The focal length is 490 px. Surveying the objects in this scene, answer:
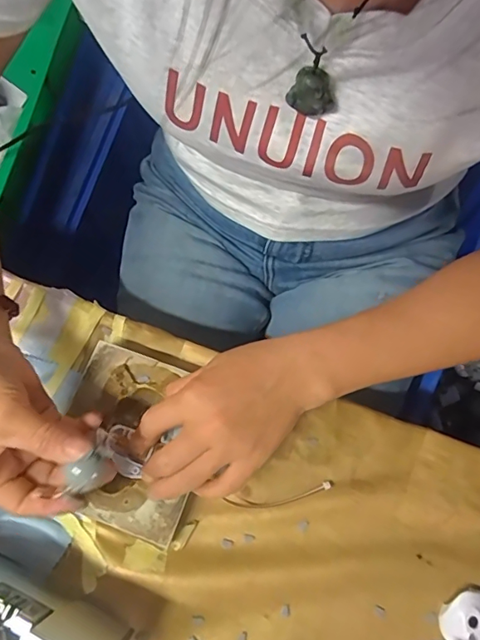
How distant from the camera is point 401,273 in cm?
47.5

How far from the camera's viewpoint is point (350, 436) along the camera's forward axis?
37.3 centimetres

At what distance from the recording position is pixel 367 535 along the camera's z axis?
1.149 feet

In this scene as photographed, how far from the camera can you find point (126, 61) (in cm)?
27.6

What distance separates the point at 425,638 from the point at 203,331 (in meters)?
0.300

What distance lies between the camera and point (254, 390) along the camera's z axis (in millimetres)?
297

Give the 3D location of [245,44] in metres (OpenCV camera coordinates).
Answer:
(0.003, -0.142, 0.251)

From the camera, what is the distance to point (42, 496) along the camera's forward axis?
289 mm

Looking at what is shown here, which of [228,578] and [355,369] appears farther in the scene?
[228,578]

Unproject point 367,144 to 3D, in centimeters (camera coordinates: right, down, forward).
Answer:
(7.2, -9.9, 27.5)

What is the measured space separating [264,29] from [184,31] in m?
0.040

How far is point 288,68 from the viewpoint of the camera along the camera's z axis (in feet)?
0.857

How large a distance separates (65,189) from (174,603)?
2.399ft

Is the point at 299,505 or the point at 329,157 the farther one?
the point at 299,505

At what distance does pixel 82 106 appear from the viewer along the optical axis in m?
0.911

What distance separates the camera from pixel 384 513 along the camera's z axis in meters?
0.354

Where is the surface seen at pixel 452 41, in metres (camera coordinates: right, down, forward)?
(0.097, -0.127, 0.222)

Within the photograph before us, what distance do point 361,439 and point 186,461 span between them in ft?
0.486

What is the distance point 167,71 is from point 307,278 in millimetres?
262

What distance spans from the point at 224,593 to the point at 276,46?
344mm

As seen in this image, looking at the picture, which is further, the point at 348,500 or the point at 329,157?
the point at 348,500

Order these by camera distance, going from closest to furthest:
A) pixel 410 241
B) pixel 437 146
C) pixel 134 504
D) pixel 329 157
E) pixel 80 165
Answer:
pixel 437 146 → pixel 329 157 → pixel 134 504 → pixel 410 241 → pixel 80 165

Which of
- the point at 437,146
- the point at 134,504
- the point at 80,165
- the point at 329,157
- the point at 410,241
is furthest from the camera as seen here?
the point at 80,165
